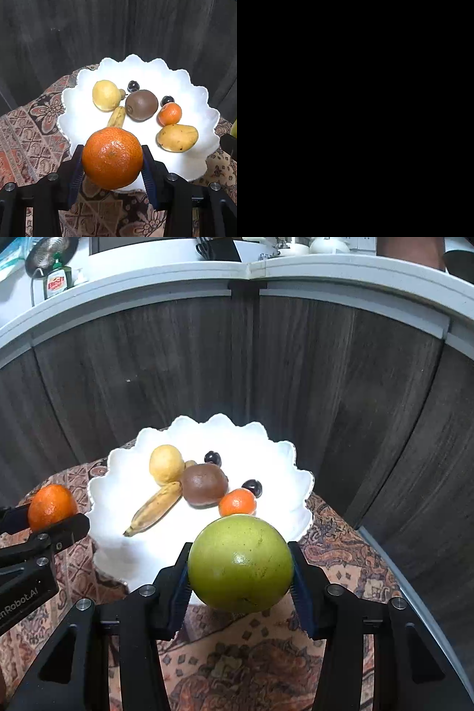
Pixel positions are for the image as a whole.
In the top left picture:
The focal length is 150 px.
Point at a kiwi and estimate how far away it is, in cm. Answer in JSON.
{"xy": [141, 105], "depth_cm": 26.3}
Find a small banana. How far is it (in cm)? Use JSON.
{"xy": [117, 116], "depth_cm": 26.3}
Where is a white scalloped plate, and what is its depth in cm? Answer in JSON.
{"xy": [194, 101], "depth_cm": 28.1}
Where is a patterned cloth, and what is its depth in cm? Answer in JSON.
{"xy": [16, 140], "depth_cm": 26.0}
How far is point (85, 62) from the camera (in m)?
0.457
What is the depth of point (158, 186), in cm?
6.9
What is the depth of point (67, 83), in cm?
36.5
